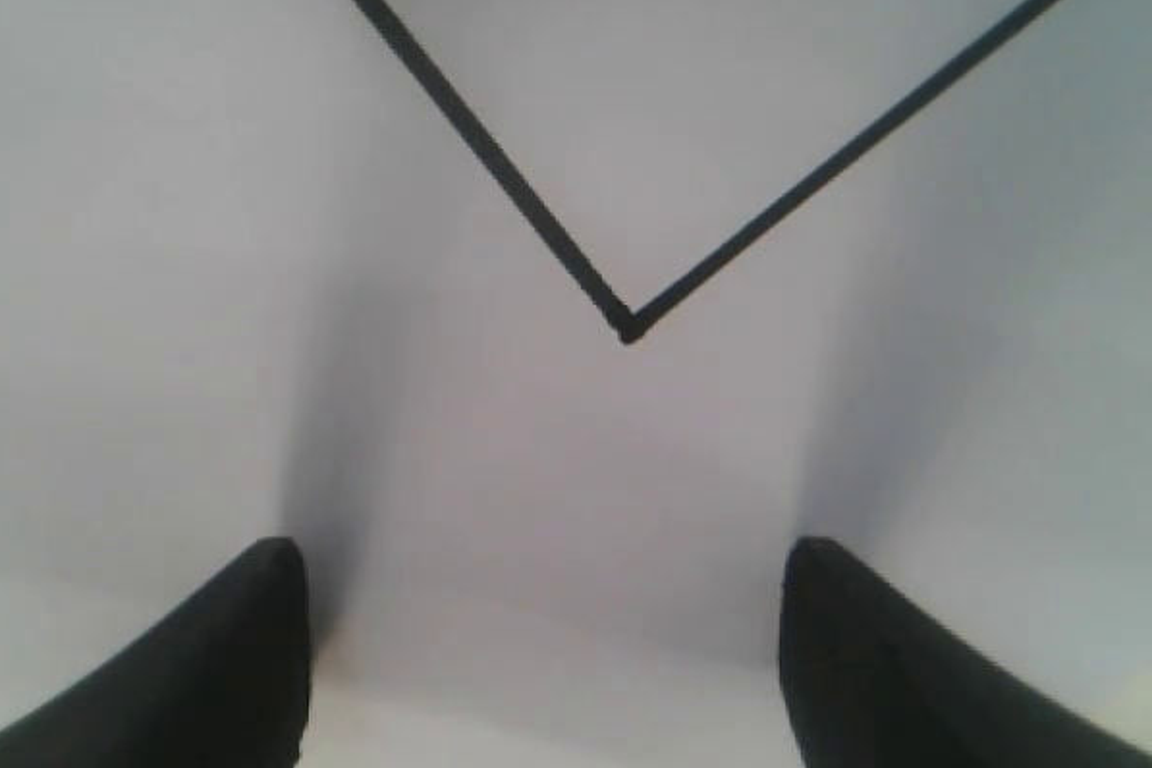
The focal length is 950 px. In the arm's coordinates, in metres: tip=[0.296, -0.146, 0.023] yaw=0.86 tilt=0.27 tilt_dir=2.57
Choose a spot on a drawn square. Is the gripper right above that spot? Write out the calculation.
Drawn square: at (691, 91)
Going straight down, the gripper lands at: (546, 577)
Gap right in the picture: about 0.018 m
Gap up in the picture: about 0.066 m
Picture right, in the arm's axes = (cos(yaw), sin(yaw)) = (cos(0.86), sin(0.86)) = (0.652, 0.758)
Picture up, in the arm's axes = (-sin(yaw), cos(yaw)) = (-0.758, 0.652)
Move = gap right * picture right + gap up * picture up = 0.018 * (0.652, 0.758) + 0.066 * (-0.758, 0.652) = (-0.038, 0.057) m
Goal = tip + move = (0.296, -0.146) + (-0.038, 0.057) = (0.258, -0.089) m
Length of the move = sqrt((-0.038)^2 + 0.057^2) = 0.069 m
Lined up (within 0.02 m)? 0.069 >= 0.02, so no
